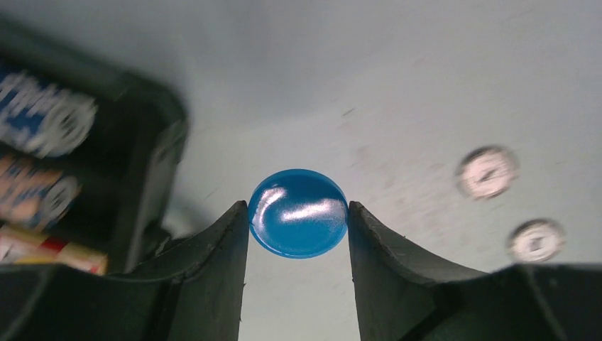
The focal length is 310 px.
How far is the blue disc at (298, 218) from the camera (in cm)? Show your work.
True span ≈ 4.5 cm
Edges: (298, 169), (298, 258)
Span in pixels = 258 - 169 = 89 px
Depth = focal length · true span / span in pixels = 310 · 4.5 / 89 = 15.7 cm
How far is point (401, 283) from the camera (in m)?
0.063
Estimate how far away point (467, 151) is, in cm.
21.9
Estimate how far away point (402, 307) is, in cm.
6.2
